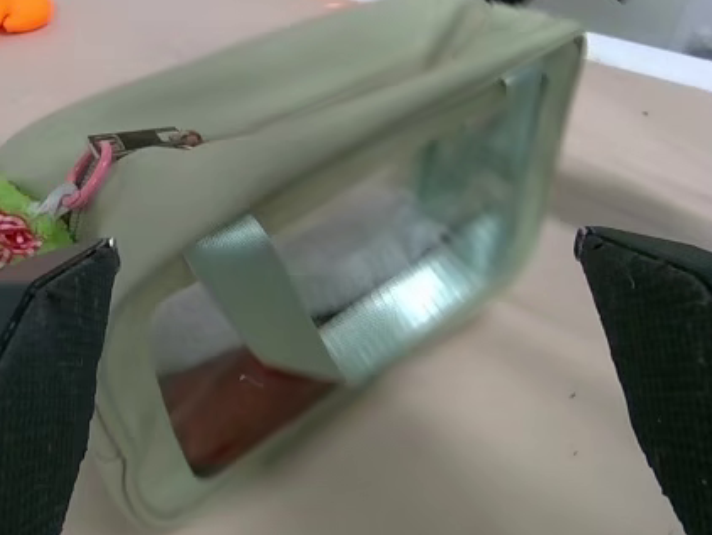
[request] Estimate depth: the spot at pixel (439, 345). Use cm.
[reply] Close to 35.7 centimeters.
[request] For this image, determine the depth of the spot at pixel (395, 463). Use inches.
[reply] Roughly 11.8 inches.
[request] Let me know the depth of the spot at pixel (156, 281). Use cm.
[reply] Depth: 18.3 centimeters.
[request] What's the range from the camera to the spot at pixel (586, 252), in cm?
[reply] Roughly 10.3 centimeters.
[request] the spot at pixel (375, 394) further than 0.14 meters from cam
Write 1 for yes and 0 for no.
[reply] 1
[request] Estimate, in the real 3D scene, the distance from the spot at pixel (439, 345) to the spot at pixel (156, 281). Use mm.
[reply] That's roughly 204 millimeters.
